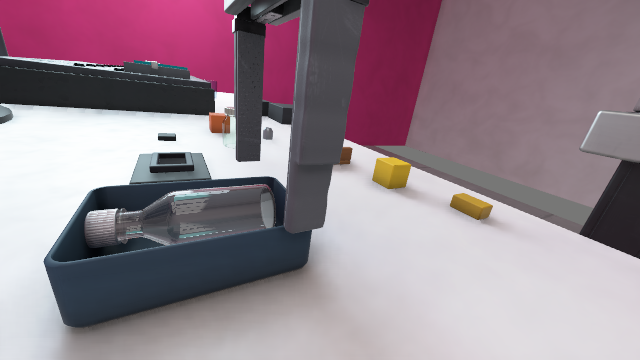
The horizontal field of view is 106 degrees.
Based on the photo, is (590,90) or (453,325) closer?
(453,325)

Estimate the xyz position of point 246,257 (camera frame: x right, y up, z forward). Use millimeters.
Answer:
(-50, -53, 167)

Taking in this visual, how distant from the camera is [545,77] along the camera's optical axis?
3169mm

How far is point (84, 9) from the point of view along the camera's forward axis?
2312 millimetres

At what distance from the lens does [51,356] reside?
0.395 feet

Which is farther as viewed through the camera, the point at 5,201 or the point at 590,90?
the point at 590,90

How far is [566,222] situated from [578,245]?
293.5 centimetres

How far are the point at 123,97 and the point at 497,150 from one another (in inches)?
174.21

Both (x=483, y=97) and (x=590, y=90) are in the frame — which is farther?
(x=483, y=97)

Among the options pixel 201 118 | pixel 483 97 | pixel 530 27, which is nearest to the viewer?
pixel 201 118

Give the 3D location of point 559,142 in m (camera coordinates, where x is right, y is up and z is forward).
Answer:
(3.034, 0.475, 3.096)

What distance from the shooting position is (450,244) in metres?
0.266

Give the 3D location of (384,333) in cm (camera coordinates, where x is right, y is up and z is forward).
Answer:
(4.1, -9.8, 15.5)

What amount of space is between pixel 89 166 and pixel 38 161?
0.208 feet

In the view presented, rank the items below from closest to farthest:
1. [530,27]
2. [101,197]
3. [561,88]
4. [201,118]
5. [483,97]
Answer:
[101,197], [201,118], [561,88], [530,27], [483,97]

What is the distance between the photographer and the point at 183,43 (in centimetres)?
276.3

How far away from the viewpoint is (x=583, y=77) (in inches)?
113.27

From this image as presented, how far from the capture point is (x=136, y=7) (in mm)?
2476

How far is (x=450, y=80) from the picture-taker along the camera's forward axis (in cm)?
425.0

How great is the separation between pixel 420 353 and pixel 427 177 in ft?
1.302

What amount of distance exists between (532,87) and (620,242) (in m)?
3.858

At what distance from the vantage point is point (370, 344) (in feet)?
0.483

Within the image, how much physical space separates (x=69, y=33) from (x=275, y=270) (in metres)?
3.492
